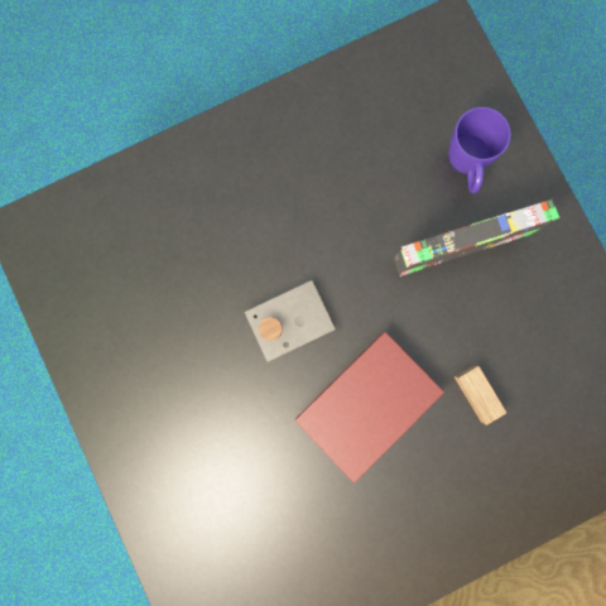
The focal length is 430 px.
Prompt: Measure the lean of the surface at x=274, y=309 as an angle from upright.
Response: 90 degrees

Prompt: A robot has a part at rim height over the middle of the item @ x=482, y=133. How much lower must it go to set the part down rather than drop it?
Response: 6 cm

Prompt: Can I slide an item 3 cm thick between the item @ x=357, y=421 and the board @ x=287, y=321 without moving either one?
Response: yes

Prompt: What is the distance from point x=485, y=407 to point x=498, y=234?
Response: 23 cm

